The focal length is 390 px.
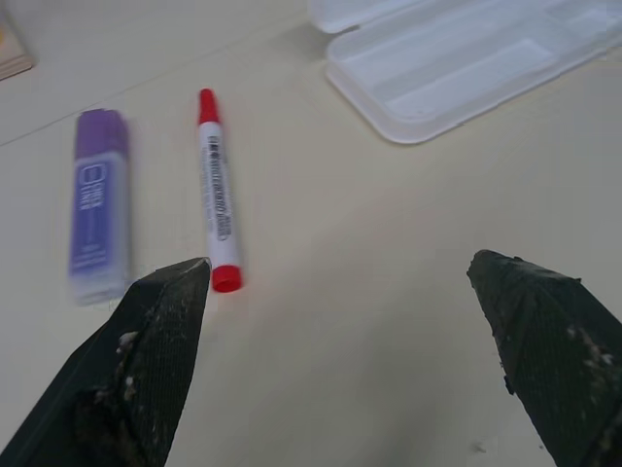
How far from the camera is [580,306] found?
68mm

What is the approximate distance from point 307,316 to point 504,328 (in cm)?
9.2

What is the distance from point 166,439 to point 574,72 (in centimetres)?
28.0

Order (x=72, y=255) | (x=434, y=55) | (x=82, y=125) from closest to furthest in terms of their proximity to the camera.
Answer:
1. (x=72, y=255)
2. (x=82, y=125)
3. (x=434, y=55)

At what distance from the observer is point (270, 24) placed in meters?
0.279

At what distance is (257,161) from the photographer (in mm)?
214

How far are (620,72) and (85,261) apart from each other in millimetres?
310

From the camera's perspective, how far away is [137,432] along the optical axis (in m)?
0.061

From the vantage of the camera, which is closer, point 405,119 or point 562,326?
point 562,326

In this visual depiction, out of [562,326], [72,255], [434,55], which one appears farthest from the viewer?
[434,55]

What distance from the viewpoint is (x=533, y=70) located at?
0.232m

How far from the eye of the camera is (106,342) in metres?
0.062

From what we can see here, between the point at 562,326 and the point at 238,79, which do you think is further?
the point at 238,79

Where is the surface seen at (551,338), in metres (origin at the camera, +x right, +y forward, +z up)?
(0.044, 0.070, -0.019)

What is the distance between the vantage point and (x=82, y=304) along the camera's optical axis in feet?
0.572

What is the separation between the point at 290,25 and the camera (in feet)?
0.904

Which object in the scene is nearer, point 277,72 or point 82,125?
point 82,125

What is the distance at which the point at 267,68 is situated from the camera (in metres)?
0.254

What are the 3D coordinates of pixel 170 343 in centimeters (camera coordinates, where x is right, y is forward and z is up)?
(-2.7, 7.4, -2.1)

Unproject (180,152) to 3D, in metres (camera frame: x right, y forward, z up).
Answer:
(-0.075, 0.221, 0.048)

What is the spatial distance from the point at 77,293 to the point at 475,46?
10.76 inches

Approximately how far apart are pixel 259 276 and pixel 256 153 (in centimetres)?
7.6

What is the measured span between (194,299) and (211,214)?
0.318 feet
